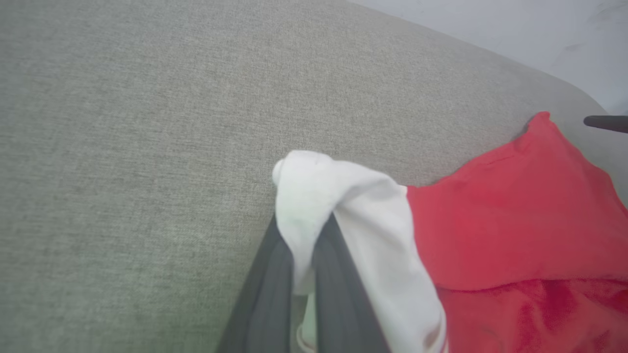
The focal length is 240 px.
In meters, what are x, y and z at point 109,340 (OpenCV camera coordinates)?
(-0.087, 0.073, 0.097)

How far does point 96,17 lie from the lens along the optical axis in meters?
0.176

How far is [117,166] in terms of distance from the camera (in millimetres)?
126

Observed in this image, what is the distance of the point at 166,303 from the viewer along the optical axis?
0.353 feet

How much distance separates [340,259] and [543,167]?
27.6cm

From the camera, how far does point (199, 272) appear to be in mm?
117

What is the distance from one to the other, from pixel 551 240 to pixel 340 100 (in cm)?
20.2

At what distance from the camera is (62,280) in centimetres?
9.9

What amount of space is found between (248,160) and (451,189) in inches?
5.88

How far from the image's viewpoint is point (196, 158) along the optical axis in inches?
5.56

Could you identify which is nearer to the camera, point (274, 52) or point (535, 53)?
point (274, 52)

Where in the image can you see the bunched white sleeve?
(314,196)

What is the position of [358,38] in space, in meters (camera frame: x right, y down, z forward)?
(0.050, -0.144, 0.261)

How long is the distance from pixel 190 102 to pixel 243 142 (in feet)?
0.152

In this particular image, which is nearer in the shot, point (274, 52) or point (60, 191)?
point (60, 191)

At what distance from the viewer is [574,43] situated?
550mm

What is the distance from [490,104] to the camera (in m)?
0.266

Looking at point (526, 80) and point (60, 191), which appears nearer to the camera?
point (60, 191)
